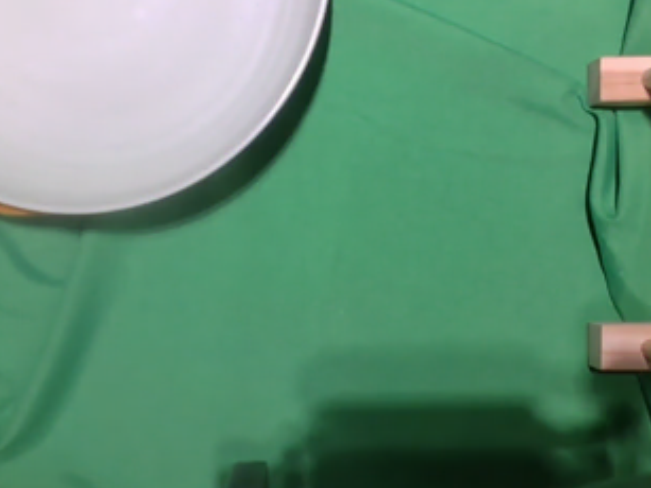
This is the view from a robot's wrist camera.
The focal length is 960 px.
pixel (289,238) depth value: 420 mm
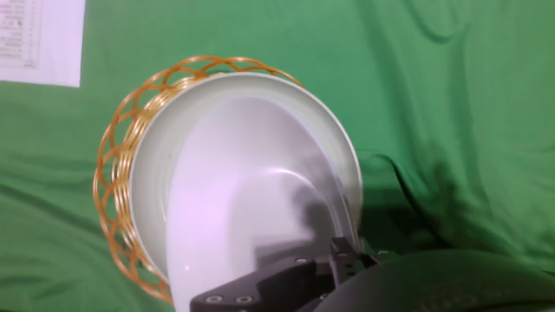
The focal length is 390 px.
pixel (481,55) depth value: 342 mm
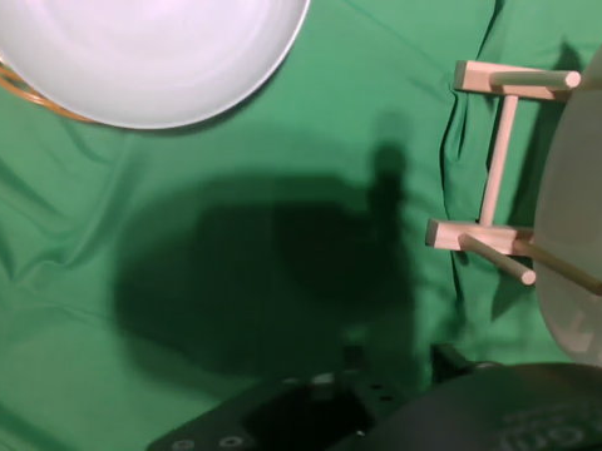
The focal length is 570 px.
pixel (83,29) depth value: 345 mm
